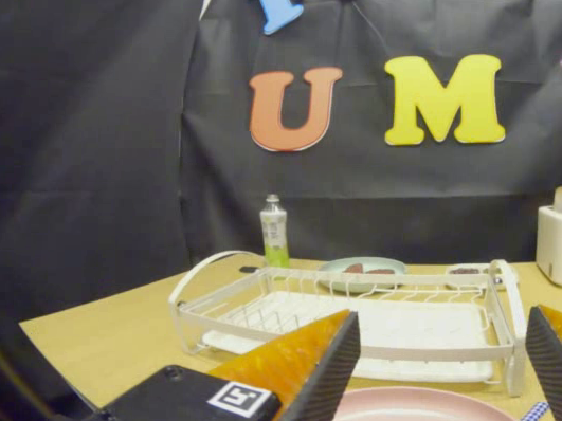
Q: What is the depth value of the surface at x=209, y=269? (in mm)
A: About 890 mm from the camera.
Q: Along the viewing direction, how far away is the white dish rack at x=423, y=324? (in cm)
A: I'd estimate 42.8 cm.
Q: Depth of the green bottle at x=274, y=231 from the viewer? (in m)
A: Roughly 0.778 m from the viewpoint.
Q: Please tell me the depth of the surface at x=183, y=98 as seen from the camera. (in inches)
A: Roughly 45.4 in.
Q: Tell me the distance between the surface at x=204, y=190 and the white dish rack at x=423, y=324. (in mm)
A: The distance is about 901 mm.
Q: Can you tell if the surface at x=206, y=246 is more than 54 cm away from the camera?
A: yes
